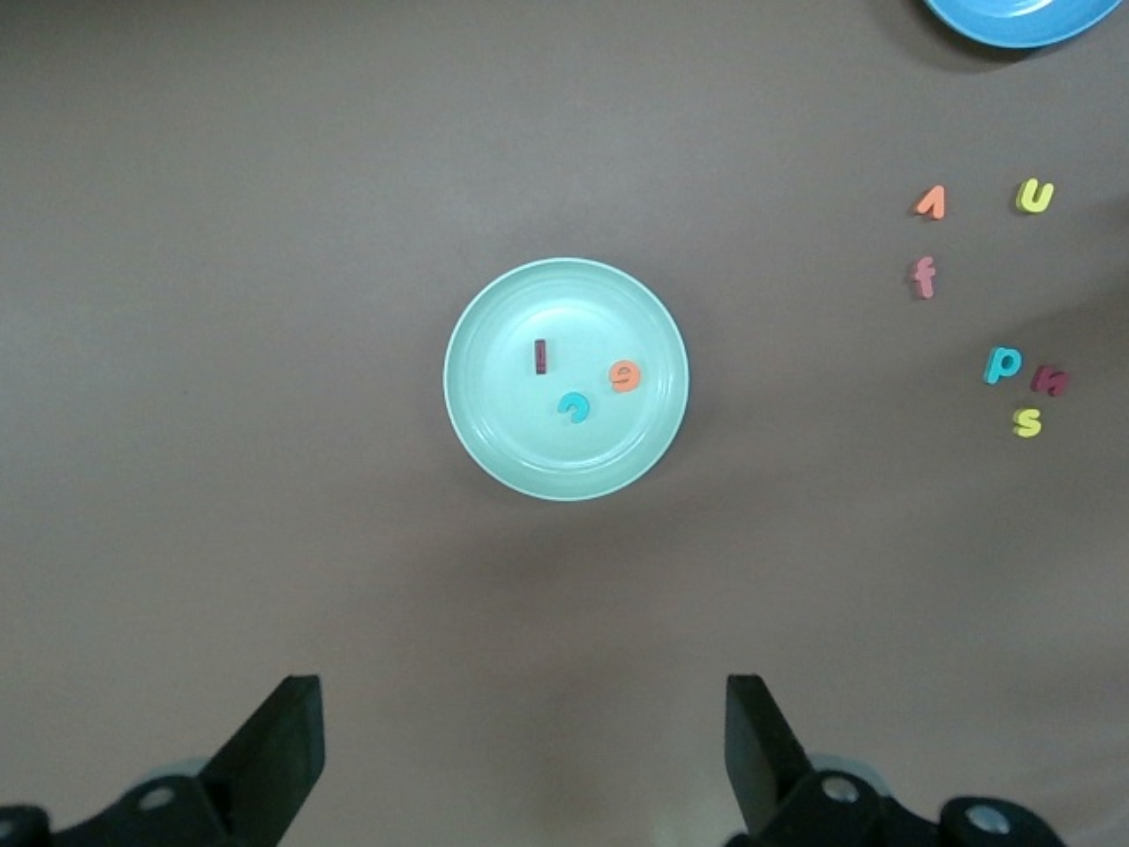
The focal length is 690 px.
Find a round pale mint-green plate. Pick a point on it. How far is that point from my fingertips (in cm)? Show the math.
Where the fingertips would meet: pixel (527, 689), depth ~ 16.4 cm
Round pale mint-green plate: pixel (597, 318), depth ~ 56.1 cm
Ahead = object depth - fingertip depth = 56.1 - 16.4 = 39.7 cm
Right of the fingertips ~ 3.2 cm
Down from the fingertips ~ -15.5 cm
Straight-line distance = sqrt(ahead**2 + right**2 + down**2) = sqrt(39.7**2 + 3.2**2 + (-15.5)**2) = 42.7 cm
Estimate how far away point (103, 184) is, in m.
0.54
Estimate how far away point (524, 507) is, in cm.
59.7
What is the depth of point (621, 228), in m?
0.56
